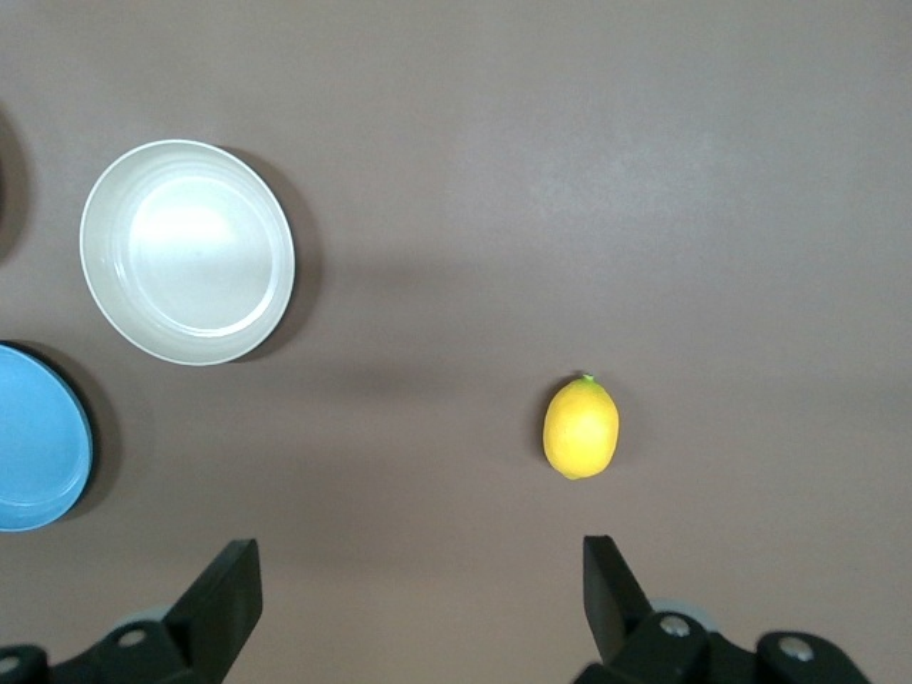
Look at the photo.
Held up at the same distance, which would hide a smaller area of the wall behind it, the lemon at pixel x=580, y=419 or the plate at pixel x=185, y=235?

the lemon

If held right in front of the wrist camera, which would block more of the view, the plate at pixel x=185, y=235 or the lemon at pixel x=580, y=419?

the plate

